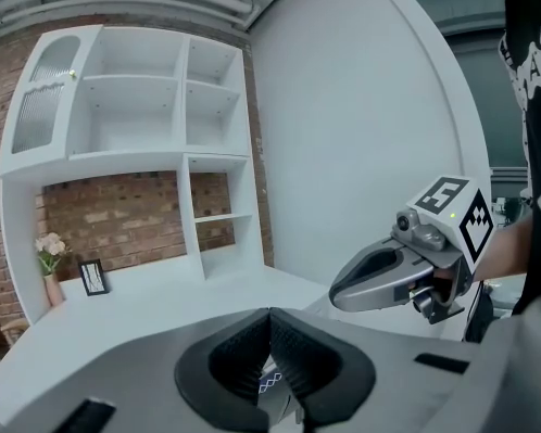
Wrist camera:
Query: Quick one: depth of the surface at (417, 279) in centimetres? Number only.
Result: 10.8
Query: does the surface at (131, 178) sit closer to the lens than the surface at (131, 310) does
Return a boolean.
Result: false
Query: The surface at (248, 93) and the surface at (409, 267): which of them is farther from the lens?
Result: surface at (248, 93)
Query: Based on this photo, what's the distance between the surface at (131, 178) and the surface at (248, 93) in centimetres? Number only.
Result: 98.9
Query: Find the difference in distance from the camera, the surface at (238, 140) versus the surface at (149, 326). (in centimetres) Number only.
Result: 43.8
